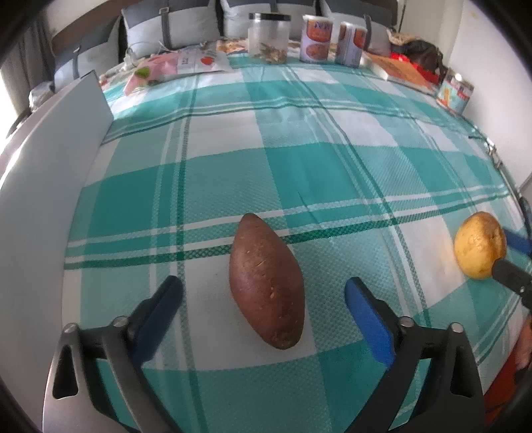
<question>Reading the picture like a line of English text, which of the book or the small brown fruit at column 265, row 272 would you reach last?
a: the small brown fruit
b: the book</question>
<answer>b</answer>
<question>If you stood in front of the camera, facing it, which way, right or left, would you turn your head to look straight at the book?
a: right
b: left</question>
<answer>b</answer>
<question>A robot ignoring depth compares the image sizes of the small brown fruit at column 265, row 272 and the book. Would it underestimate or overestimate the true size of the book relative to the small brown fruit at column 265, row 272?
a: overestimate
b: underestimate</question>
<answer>b</answer>
